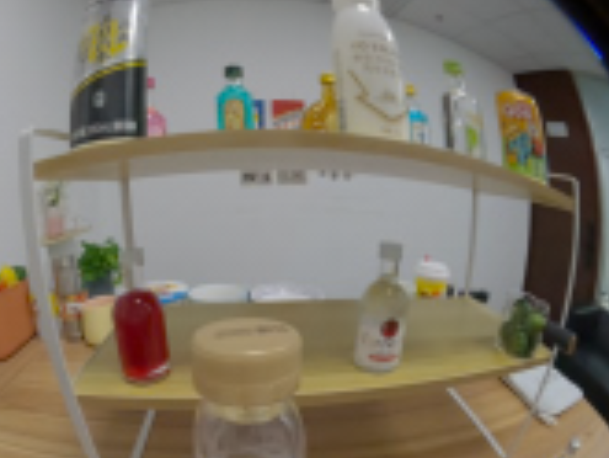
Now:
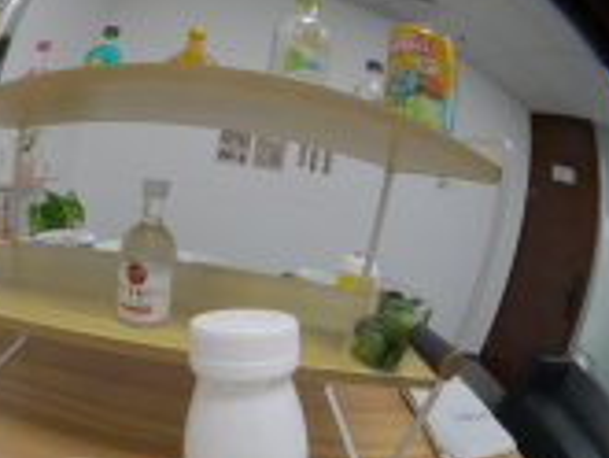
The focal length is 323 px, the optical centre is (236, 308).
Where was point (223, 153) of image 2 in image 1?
[247, 176]
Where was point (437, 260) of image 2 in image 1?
[463, 240]
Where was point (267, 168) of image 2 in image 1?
[291, 183]
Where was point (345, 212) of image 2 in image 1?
[372, 212]
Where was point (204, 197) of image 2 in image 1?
[236, 222]
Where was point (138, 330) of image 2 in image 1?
[385, 375]
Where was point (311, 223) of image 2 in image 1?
[343, 229]
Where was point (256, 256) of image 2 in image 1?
[297, 271]
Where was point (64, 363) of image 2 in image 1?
hidden
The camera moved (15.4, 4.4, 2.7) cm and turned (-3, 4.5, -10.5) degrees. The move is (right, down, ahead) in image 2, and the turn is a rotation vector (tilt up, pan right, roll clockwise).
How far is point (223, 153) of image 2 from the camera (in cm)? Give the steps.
In image 1: (247, 176)
Lens distortion: too large to triangulate
Depth ≈ 180.6 cm
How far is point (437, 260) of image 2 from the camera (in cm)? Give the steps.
In image 1: (463, 240)
Lens distortion: too large to triangulate
Depth ≈ 207.1 cm
